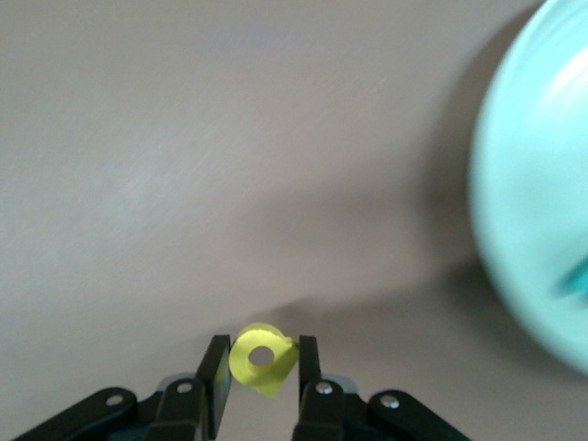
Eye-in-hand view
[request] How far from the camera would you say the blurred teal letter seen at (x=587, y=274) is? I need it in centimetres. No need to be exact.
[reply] 18cm.
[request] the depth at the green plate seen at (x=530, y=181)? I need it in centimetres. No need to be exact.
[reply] 18cm.
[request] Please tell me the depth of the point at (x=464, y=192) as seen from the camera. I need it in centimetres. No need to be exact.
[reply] 19cm.
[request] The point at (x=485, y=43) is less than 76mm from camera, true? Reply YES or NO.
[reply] NO.
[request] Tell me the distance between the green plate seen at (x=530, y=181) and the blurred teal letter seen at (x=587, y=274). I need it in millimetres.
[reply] 52mm.
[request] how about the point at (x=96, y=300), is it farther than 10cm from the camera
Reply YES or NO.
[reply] YES.
